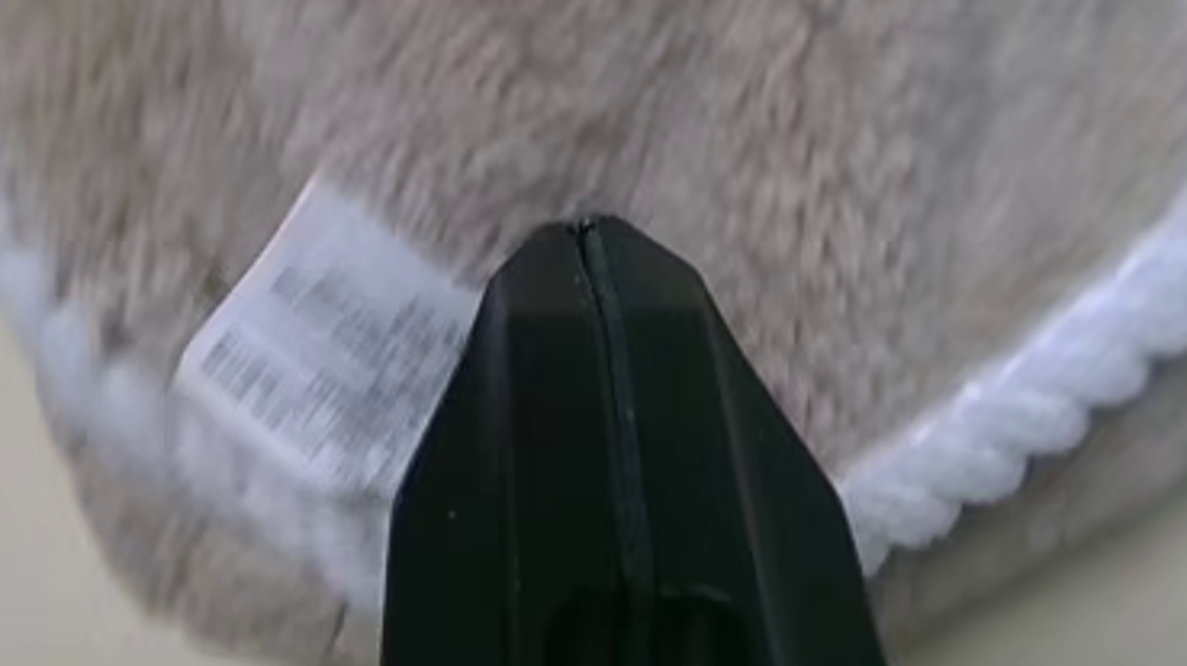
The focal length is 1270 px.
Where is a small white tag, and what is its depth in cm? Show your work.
Location: (329, 352)
Edges: (265, 451), (408, 245)
Size in the image = √((408 − 265)² + (451 − 245)²) = 251 px
True size ≈ 2.6 cm
Distance = focal length × true size ÷ size in the image = 1270 × 2.6 ÷ 251 = 13.2 cm
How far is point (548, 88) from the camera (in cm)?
14.2
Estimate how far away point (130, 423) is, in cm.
13.7
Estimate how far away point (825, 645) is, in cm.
7.8
